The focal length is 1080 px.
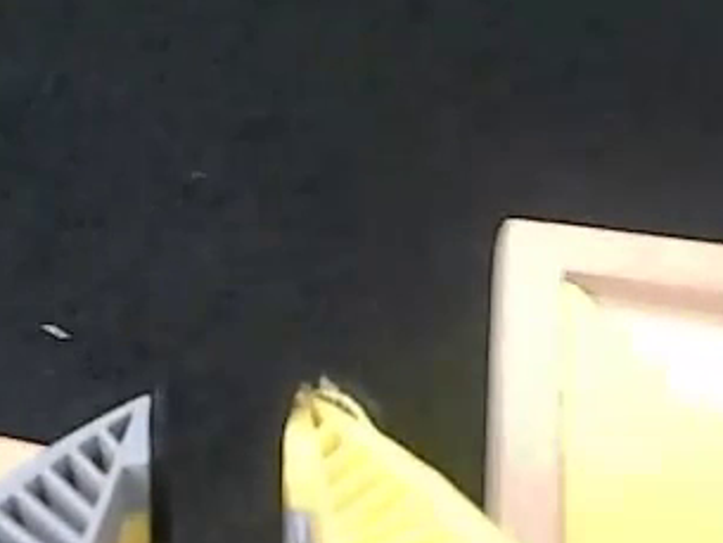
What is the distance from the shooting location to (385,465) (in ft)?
0.389

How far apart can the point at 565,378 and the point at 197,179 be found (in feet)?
0.242

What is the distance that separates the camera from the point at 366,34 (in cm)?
21.7

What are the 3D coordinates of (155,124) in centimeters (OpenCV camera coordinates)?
(-3.9, -2.8, 20.4)

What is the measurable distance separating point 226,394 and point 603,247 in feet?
0.228

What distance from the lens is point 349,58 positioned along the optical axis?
0.213 m

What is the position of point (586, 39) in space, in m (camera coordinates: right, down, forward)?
(0.044, -0.046, 0.219)

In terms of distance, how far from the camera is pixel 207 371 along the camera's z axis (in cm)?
18.2

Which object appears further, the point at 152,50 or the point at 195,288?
the point at 152,50

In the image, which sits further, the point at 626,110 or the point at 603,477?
the point at 626,110

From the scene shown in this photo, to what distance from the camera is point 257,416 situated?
17.9cm

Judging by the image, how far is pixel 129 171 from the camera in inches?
7.81

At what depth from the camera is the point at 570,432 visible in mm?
179

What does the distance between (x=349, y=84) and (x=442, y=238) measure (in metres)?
0.037

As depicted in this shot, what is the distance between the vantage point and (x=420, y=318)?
0.189 meters

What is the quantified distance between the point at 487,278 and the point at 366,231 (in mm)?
23

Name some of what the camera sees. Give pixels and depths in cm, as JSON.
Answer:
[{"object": "tray", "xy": [529, 366], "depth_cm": 18.3}]
